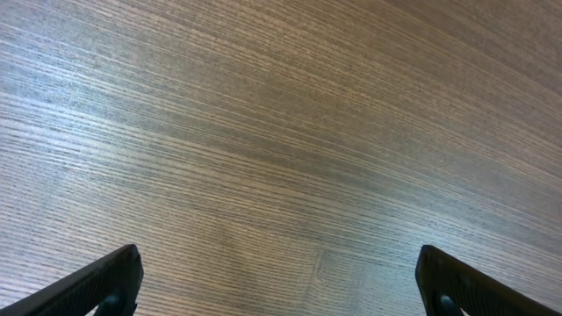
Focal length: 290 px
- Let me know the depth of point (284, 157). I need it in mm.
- 191 mm.
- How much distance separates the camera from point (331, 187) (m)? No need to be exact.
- I'd say 0.20 m.
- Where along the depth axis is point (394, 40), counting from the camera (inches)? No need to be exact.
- Estimated at 8 in.
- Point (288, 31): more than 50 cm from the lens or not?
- No.
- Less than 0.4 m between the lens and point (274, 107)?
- Yes.
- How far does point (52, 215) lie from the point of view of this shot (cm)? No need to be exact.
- Maybe 16 cm.
